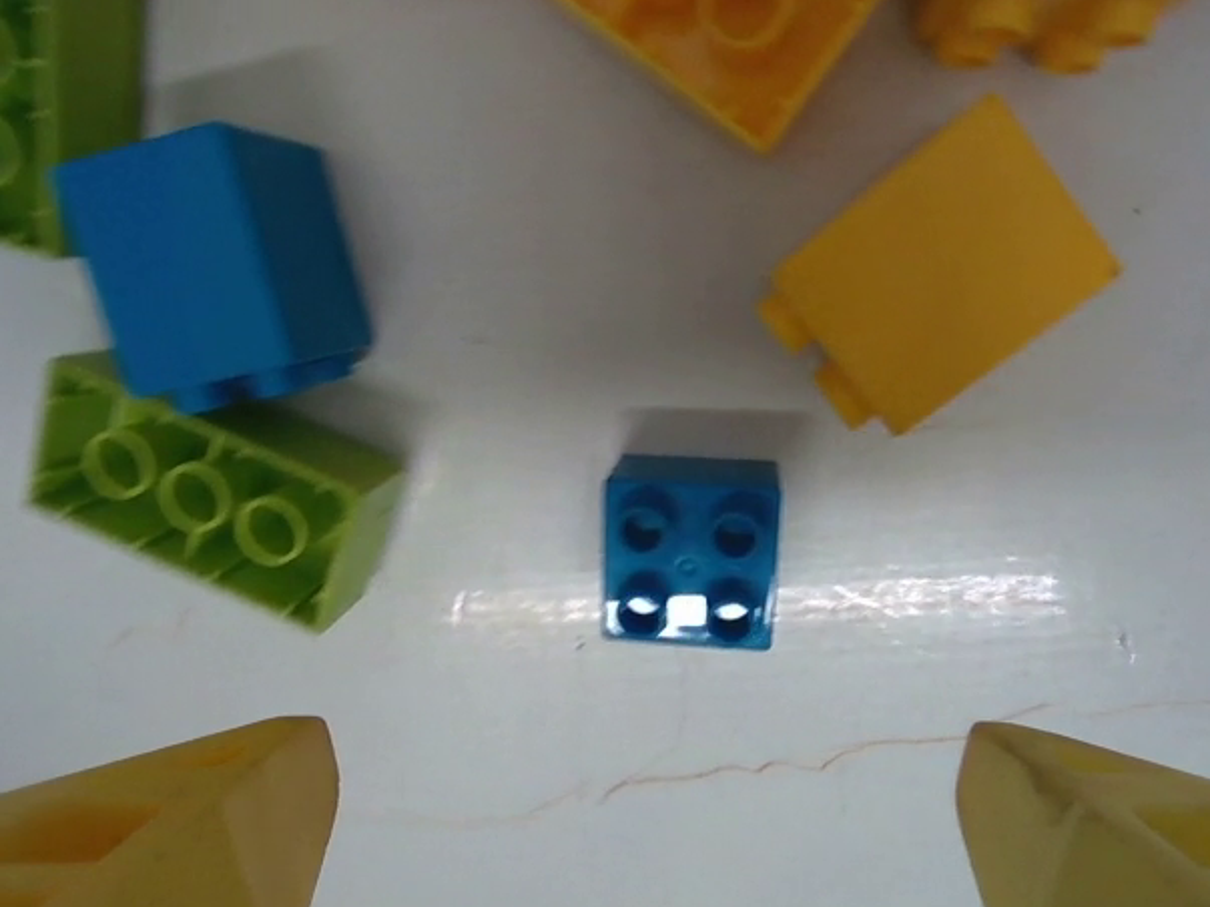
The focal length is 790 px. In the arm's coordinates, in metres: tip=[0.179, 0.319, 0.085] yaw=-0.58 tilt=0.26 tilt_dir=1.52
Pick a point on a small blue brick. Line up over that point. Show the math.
Small blue brick: pixel (689, 554)
Going straight down, the gripper lands at: (685, 600)
Offset right in the image ≈ 0.000 m
Offset up in the image ≈ 0.009 m
Image right, in the arm's axes = (cos(yaw), sin(yaw)) = (cos(-0.58), sin(-0.58)) = (0.836, -0.548)
Image up, in the arm's axes = (-sin(yaw), cos(yaw)) = (0.548, 0.836)
Move = offset right × image right + offset up × image up = 0.000 × (0.836, -0.548) + 0.009 × (0.548, 0.836) = (0.005, 0.008) m
New position = tip + move = (0.179, 0.319) + (0.005, 0.008) = (0.184, 0.327) m
Length of the move = √(0.005² + 0.008²) = 0.009 m
Lined up before the move (within 0.02 m)? 0.009 < 0.02, so yes
